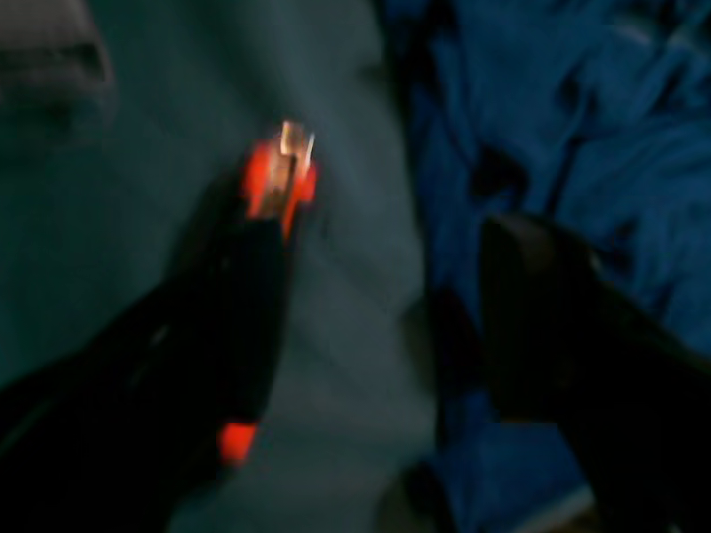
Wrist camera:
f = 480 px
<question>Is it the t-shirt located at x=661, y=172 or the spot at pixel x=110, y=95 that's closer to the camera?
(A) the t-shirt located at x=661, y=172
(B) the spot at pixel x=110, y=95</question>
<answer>(B)</answer>
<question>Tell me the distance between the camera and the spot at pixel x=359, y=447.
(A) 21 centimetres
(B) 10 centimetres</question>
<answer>(A)</answer>
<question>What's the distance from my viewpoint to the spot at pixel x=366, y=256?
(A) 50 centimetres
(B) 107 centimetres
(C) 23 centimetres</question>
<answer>(C)</answer>
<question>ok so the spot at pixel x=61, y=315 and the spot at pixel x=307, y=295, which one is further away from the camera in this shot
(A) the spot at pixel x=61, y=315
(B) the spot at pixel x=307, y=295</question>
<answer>(B)</answer>
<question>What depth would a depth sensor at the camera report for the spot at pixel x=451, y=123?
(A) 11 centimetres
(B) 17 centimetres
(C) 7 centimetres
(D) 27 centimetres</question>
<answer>(D)</answer>
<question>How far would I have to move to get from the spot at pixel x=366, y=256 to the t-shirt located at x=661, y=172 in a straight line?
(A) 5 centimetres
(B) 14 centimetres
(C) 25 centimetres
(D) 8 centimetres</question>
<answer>(C)</answer>
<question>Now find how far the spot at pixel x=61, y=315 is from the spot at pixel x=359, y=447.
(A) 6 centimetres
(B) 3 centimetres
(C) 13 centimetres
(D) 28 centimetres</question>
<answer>(C)</answer>
